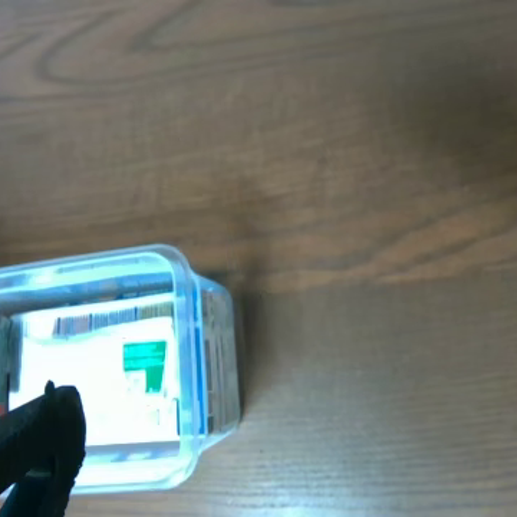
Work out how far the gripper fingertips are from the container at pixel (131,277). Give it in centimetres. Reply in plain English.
The Euclidean distance from the gripper fingertips to the container at pixel (131,277) is 24.5 cm.
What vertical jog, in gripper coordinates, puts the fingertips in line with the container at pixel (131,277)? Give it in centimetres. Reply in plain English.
The up/down move of the end effector in its own frame that lines it up with the container at pixel (131,277) is 6.9 cm down.
